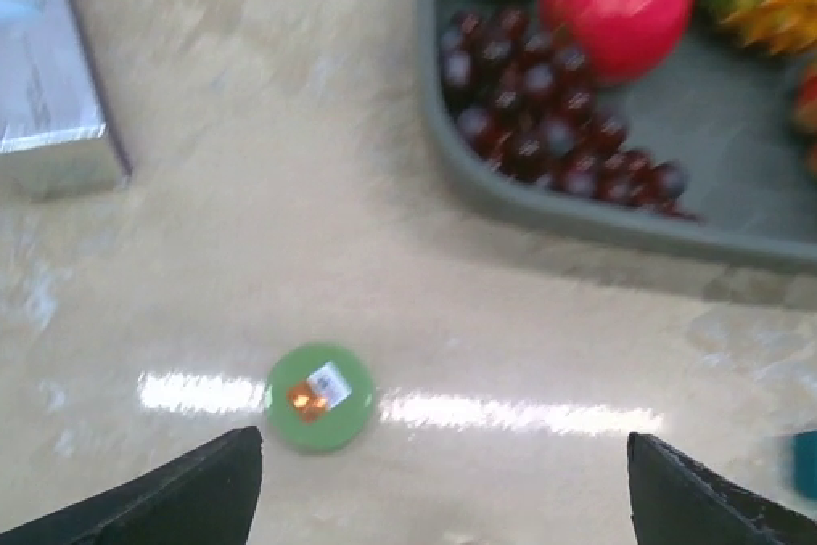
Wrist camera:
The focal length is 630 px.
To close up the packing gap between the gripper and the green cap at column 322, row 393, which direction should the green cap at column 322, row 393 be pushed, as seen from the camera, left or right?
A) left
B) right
B)
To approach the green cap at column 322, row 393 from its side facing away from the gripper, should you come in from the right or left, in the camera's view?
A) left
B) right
A)
